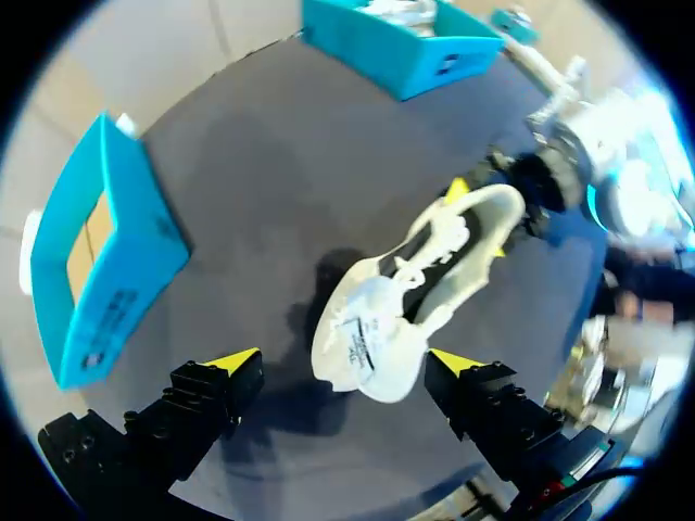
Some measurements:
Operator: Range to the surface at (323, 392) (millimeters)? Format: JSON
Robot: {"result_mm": 263}
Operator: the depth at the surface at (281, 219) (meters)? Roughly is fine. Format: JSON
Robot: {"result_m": 0.28}
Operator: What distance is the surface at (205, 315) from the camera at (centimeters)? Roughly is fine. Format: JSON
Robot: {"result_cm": 26}
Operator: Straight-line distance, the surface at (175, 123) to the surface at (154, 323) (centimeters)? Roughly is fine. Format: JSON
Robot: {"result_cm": 36}
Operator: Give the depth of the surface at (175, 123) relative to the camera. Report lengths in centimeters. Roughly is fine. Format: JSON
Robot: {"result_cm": 28}
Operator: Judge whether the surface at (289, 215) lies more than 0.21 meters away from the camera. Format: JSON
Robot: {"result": true}
